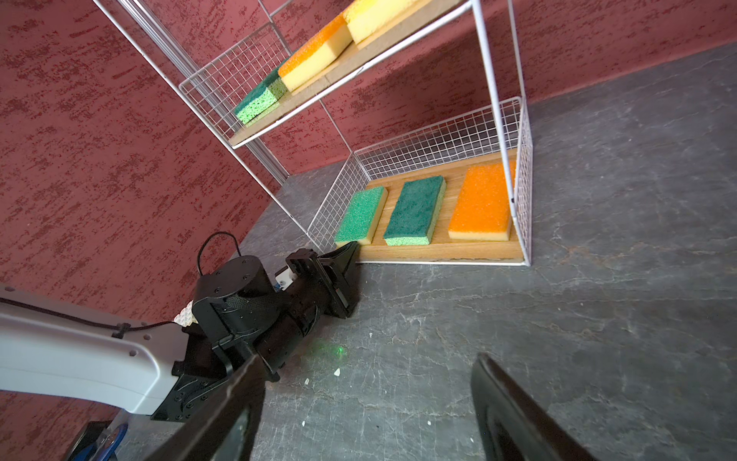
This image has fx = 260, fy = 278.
To line up the gripper with the orange sponge @ (482, 216), which way, right or left, should the gripper be moved in the camera's view?
[A] left
[B] right
=> B
Wedging a spacer between the light green sponge @ (362, 216) and the orange sponge @ (482, 216), should it be placed just left or right of the orange sponge @ (482, 216) in the image?
[A] right
[B] left
=> B
